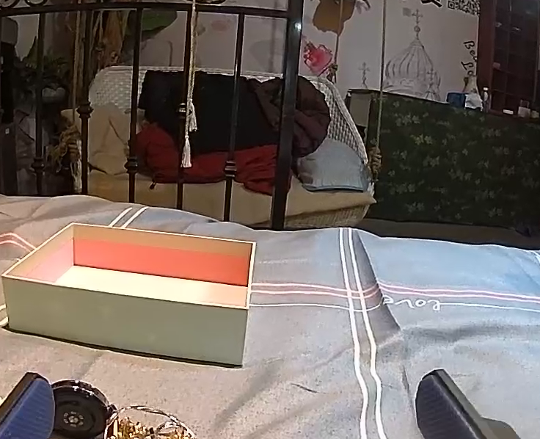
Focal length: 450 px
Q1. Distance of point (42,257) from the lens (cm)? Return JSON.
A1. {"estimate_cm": 37.8}

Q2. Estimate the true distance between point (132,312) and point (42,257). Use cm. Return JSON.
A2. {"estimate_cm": 13.2}

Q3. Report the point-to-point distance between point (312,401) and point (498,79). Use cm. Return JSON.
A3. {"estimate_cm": 316.8}

